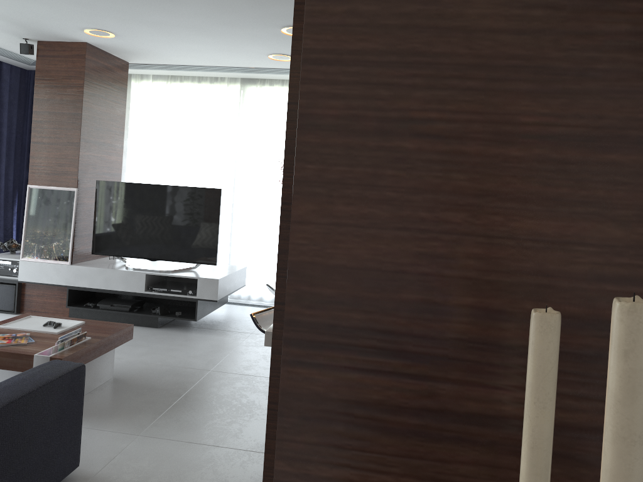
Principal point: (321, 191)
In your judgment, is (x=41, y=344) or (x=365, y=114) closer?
(x=365, y=114)

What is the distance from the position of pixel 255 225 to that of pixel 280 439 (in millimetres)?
5931

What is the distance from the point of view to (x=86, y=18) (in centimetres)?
432

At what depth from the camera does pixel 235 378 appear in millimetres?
3830

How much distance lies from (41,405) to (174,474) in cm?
72

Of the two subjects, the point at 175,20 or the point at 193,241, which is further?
the point at 193,241

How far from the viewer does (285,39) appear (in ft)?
15.0

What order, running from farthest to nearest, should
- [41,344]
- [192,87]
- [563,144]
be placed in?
[192,87], [41,344], [563,144]

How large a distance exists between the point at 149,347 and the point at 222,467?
200cm

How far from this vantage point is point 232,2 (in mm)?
3699

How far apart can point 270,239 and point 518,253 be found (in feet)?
19.6

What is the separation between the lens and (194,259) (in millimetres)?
5085

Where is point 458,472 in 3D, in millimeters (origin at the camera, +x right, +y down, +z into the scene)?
(117, 240, 474)

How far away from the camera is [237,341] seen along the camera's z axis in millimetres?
4731

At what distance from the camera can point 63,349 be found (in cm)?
313

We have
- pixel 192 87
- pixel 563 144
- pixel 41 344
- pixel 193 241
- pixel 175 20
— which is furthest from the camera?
pixel 192 87

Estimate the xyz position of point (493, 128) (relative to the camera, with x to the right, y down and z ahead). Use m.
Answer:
(0.15, -0.05, 0.47)

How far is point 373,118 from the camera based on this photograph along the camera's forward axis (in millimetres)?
487

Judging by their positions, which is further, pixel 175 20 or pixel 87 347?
pixel 175 20

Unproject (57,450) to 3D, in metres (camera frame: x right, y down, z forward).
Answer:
(-1.10, 1.08, 2.31)

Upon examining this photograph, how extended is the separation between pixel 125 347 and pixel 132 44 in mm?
2668

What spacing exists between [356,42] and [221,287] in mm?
4629

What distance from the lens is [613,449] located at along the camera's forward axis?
0.66 feet
